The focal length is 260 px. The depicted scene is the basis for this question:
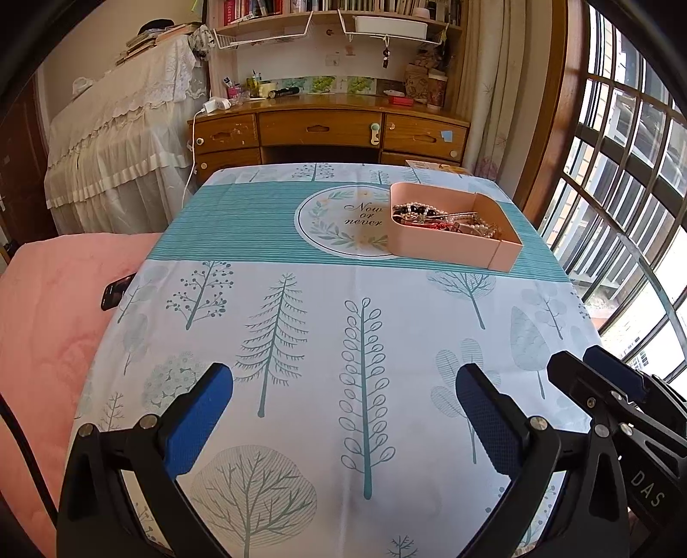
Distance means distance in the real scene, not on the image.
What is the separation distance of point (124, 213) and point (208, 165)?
629 millimetres

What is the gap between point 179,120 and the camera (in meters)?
0.890

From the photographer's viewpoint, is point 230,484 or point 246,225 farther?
point 246,225

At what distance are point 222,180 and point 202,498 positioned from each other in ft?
1.811

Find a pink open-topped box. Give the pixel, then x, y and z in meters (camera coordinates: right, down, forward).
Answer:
(454, 247), at (0.139, -0.054, 0.301)

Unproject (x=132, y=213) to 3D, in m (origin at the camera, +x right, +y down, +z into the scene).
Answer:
(-1.155, -0.431, 1.071)

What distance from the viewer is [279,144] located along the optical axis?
950 millimetres

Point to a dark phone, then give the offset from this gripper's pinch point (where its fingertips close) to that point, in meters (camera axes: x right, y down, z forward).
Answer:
(115,291), offset (-0.530, -0.034, 0.321)

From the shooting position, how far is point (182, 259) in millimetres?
322

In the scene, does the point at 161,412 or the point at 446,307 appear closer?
the point at 161,412

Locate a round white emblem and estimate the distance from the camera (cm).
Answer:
(344, 220), 37.7 cm

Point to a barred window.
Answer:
[626, 172]

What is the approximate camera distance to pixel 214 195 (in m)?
0.446

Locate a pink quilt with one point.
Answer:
(47, 326)

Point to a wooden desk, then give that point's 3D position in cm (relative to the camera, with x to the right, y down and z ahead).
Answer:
[326,129], at (-6.1, -63.1, 89.2)

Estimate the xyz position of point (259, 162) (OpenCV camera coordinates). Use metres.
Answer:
(-0.354, -0.559, 1.009)

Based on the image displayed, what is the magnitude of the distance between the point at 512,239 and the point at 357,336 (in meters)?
0.251

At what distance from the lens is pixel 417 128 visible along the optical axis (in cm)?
84.7

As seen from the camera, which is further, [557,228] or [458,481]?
[557,228]

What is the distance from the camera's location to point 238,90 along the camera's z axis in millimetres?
1041

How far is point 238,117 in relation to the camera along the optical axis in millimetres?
848

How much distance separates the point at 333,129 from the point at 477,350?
964mm

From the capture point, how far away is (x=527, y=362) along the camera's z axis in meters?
0.223
